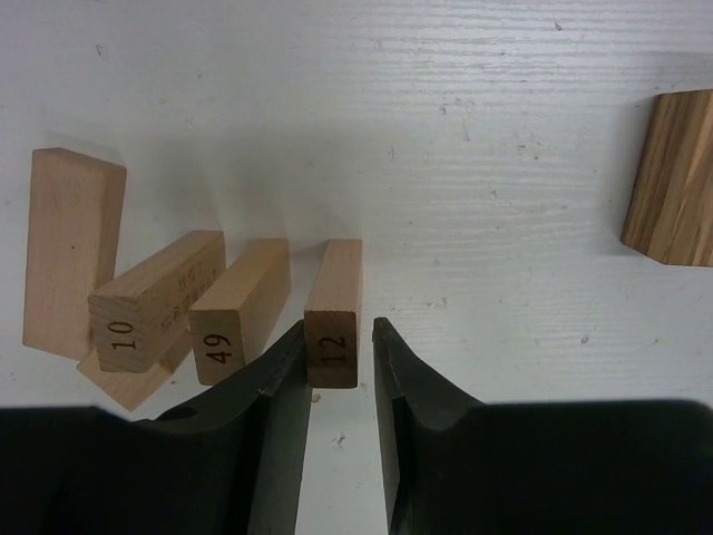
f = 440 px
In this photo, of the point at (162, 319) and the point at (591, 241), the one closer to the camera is the point at (162, 319).
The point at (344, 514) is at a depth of 240 millimetres.
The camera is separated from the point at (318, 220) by 187 millimetres.
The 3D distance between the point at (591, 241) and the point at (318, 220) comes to 116 millimetres.
